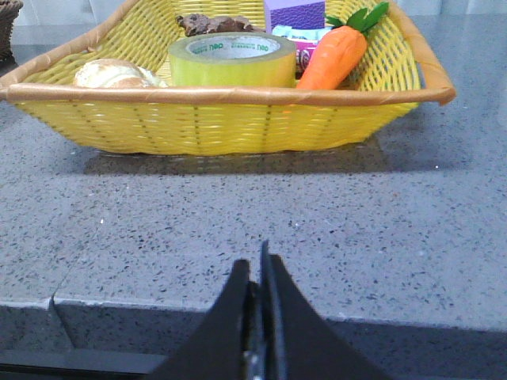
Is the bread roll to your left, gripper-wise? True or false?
true
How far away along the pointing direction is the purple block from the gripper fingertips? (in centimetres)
Around 35.6cm forward.
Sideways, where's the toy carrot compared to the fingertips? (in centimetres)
My estimate is 6.2cm to the right.
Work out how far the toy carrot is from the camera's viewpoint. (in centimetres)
The camera is 32.0cm from the toy carrot.
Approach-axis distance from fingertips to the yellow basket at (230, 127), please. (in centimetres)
15.4cm.
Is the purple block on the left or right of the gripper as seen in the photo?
Right.
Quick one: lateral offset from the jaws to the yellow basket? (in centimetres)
It comes to 1.8cm to the left.
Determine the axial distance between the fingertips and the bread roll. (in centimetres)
Approximately 19.4cm.
